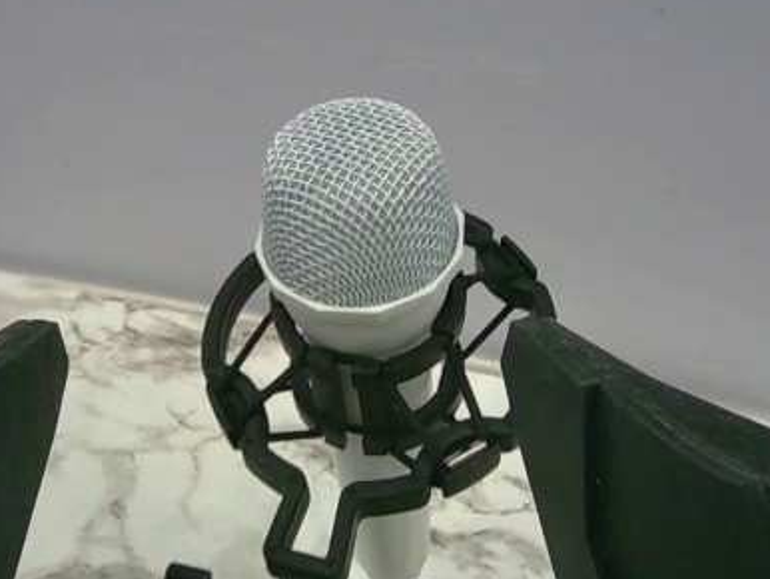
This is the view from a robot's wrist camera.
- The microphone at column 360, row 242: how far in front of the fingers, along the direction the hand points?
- 25 millimetres.
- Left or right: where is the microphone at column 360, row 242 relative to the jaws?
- Right.
